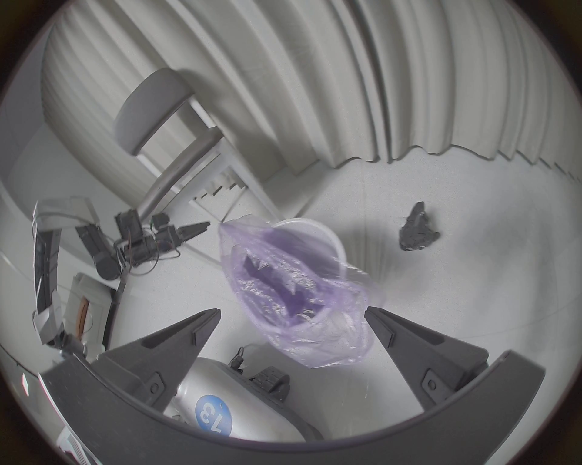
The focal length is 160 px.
Question: Figure out whether the spot at pixel (176, 211) or the spot at pixel (184, 168) is nearer the camera.
Answer: the spot at pixel (184, 168)

Question: Tell me the distance between the camera and the spot at pixel (259, 308). I need it in meters.
Answer: 0.246 m

Question: From where this photo was taken, how far away is the spot at pixel (161, 192) (meters)?
Answer: 0.326 m

Question: Tell me the distance from the viewpoint to the spot at pixel (218, 143). I need it in meters.
Answer: 0.336 m

Question: Distance of the spot at pixel (156, 302) from the lens (meters)?
Answer: 0.851 m

Question: distance from camera to the spot at pixel (392, 272) (meters)?
Answer: 0.398 m

